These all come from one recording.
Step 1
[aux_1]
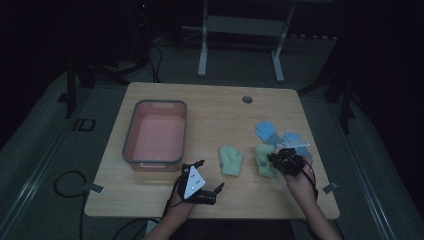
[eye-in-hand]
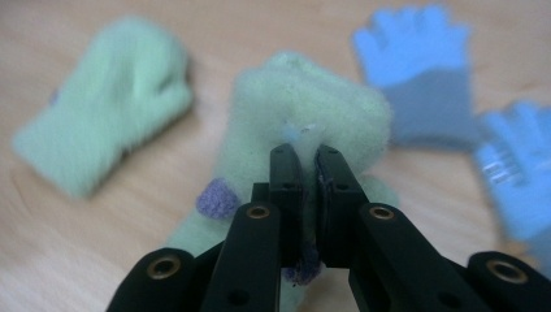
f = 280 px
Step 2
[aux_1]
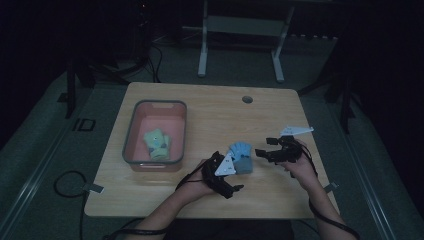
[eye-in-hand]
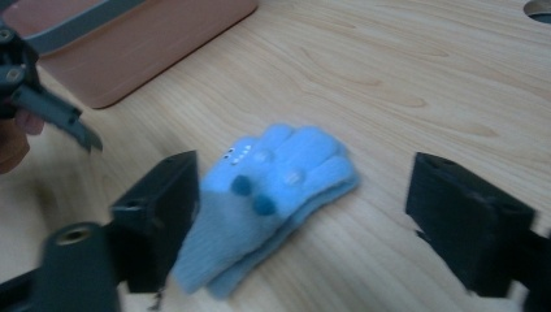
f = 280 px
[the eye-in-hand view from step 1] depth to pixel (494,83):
0.203 metres.
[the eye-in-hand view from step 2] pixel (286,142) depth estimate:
0.205 metres.
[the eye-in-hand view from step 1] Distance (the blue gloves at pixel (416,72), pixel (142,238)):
0.199 metres.
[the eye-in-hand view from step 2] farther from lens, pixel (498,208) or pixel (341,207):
Pixel (341,207).
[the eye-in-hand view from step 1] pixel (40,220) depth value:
0.153 metres.
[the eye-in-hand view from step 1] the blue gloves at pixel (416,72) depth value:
0.191 metres.
